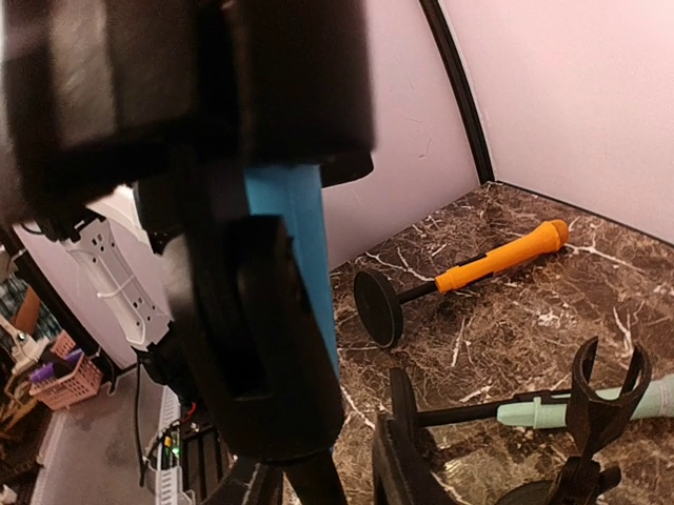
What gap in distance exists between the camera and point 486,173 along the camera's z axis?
80.9 centimetres

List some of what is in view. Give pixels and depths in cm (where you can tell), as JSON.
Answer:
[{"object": "blue shaft", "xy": [301, 233]}, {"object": "orange microphone", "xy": [507, 258], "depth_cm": 48.5}, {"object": "teal microphone", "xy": [542, 413], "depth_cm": 26.6}]

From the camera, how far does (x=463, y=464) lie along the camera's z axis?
0.304 meters

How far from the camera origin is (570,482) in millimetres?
113

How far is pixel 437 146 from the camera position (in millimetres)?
776

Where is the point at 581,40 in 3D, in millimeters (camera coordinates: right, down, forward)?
(385, -322, 384)

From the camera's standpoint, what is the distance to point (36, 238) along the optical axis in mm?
577

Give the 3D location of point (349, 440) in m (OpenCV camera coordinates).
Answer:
(0.026, 0.221, 0.388)

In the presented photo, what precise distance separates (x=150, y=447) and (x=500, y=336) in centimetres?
55.7

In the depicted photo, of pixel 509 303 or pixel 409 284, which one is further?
pixel 409 284

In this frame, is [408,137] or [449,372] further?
[408,137]

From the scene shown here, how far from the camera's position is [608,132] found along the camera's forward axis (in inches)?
16.98

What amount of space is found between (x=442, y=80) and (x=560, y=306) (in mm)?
560

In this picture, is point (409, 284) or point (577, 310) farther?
point (409, 284)

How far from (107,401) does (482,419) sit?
73.0 centimetres

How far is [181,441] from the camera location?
0.474 metres

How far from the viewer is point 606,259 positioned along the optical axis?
1.401 ft

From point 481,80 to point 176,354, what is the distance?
30.67 inches
